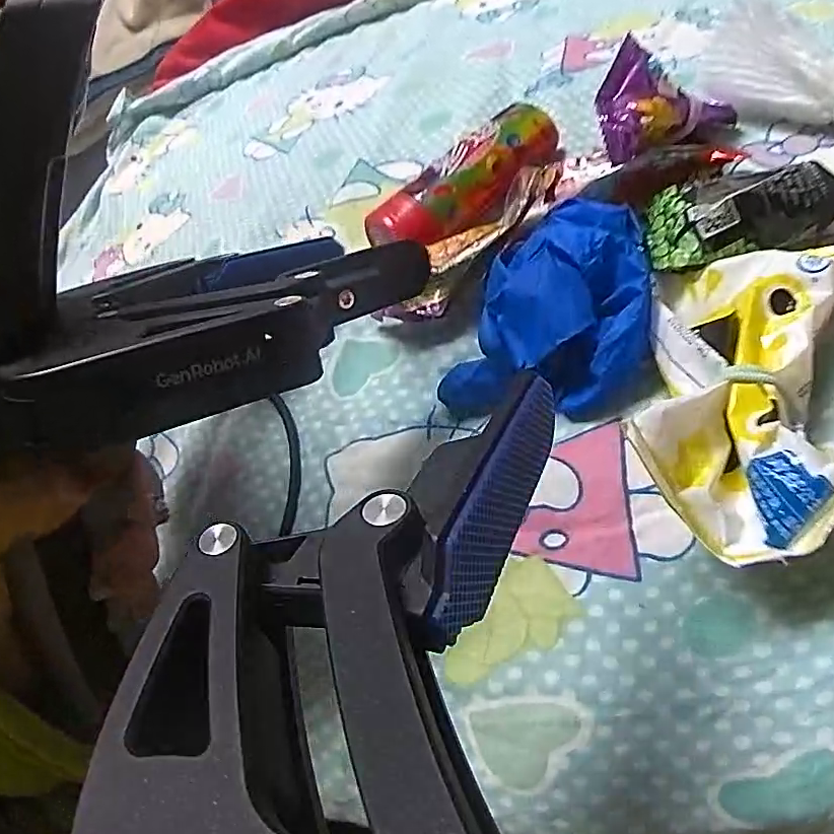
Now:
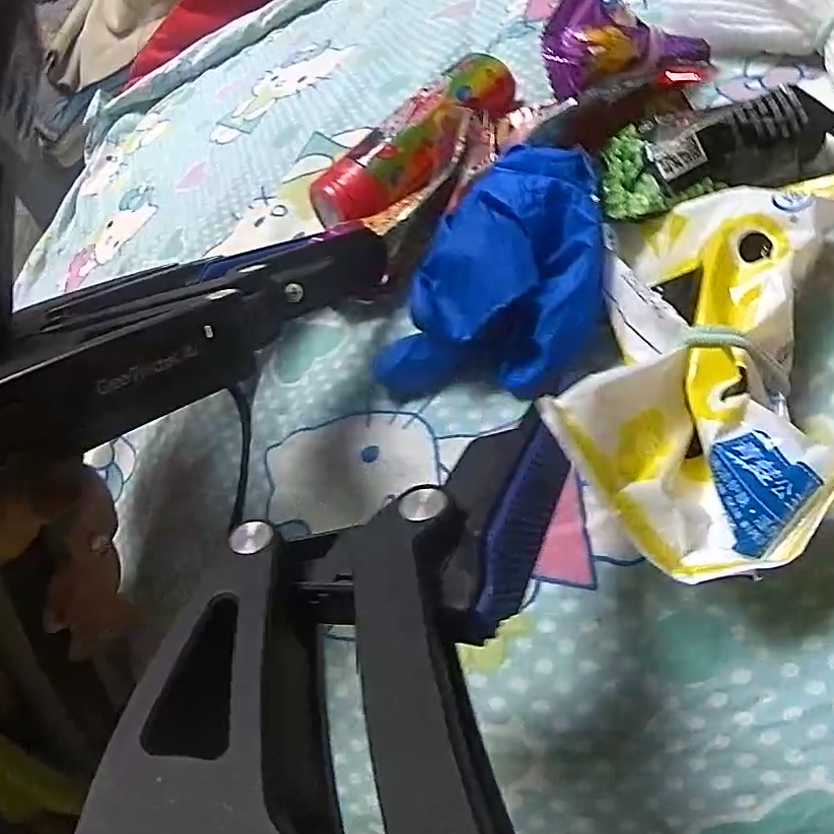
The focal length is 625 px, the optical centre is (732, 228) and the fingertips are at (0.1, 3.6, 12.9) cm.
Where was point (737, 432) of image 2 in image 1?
[770, 450]
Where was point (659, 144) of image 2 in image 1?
[700, 207]
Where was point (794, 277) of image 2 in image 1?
[814, 328]
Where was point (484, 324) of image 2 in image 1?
[547, 355]
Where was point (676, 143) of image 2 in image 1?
[714, 207]
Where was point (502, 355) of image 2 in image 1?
[559, 382]
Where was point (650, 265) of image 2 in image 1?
[689, 309]
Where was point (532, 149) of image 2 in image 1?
[586, 203]
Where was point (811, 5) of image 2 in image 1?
[829, 80]
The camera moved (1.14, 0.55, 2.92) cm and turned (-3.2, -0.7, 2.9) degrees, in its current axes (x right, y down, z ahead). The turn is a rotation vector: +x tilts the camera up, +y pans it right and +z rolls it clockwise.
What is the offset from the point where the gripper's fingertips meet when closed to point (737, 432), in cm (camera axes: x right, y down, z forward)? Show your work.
In image 1: (770, 450)
Lens distortion: small
Corrected for the turn = (770, 450) rotated by (3.2, 0.7, -2.9) degrees = (787, 409)
Parallax in x = 787 - 737 = 50 px
Pixels from centre = 787 - 732 = 55 px
Depth = (focal length * move right - pixels from centre * move ahead) / parallax = (625 * 1.14 - 55 * 2.92) / 50 = (712.5 - 160.6) / 50 = 551.9 / 50 = 11.0 cm
Right of the camera = (x - centre x) * depth / focal length = (737 - 732) * 11.0 / 625 = 0.1 cm
Down from the camera = (y - centre y) * depth / focal length = (432 - 228) * 11.0 / 625 = 3.6 cm
From the fingertips = (right, down, depth) - fingertips = (0.1, 3.6, 11.0) - (0.1, 3.6, 12.9) = (0.0, 0.0, -1.9) cm
Between the fingers? yes
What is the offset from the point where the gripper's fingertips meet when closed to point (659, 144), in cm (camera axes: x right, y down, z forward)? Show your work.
In image 1: (700, 207)
Lens distortion: small
Corrected for the turn = (700, 207) rotated by (3.2, 0.7, -2.9) degrees = (706, 173)
Parallax in x = 706 - 659 = 47 px
Pixels from centre = 706 - 732 = -26 px
Depth = (focal length * move right - pixels from centre * move ahead) / parallax = (625 * 1.14 - (-26) * 2.92) / 47 = (712.5 - (-75.92)) / 47 = 788.42 / 47 = 16.8 cm
Right of the camera = (x - centre x) * depth / focal length = (659 - 732) * 16.8 / 625 = -2.0 cm
Down from the camera = (y - centre y) * depth / focal length = (144 - 228) * 16.8 / 625 = -2.3 cm
From the fingertips = (right, down, depth) - fingertips = (-2.0, -2.3, 16.8) - (0.1, 3.6, 12.9) = (-2.1, -5.9, 3.9) cm
Between the fingers? no
